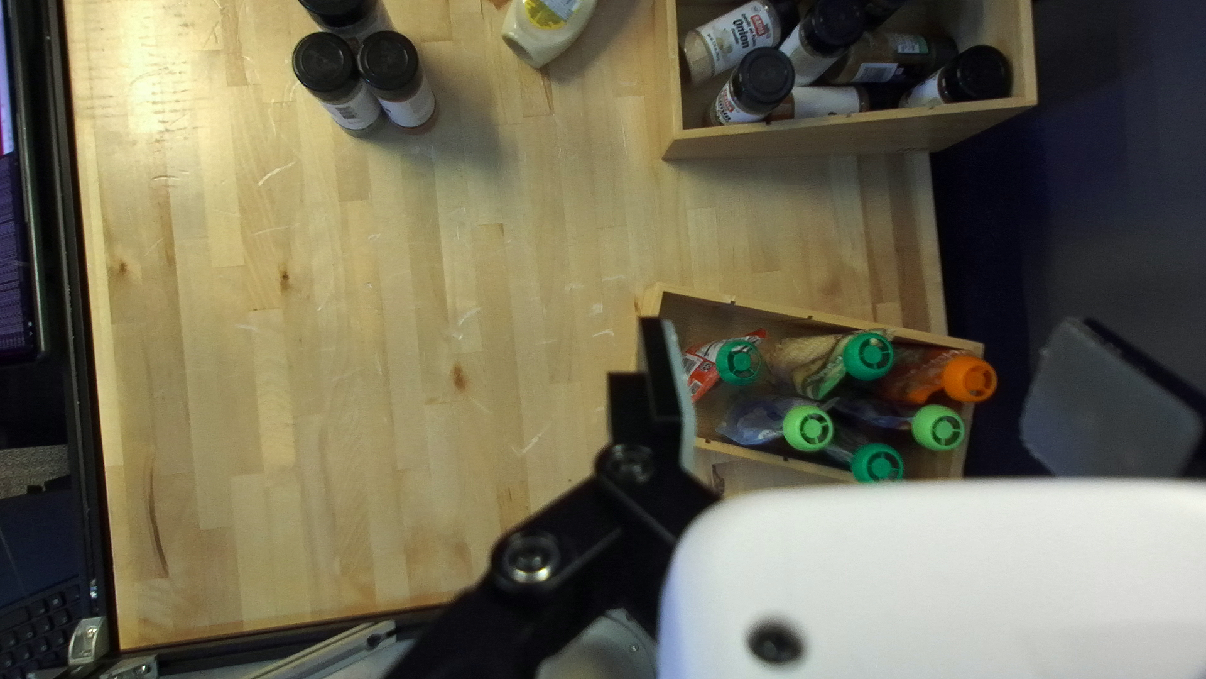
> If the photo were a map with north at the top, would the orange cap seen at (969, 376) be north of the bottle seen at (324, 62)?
No
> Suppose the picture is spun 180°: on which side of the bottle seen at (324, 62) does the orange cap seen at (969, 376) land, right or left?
Left
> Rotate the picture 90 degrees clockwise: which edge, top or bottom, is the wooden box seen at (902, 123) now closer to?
Bottom
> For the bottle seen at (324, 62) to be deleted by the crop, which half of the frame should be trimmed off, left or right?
Left
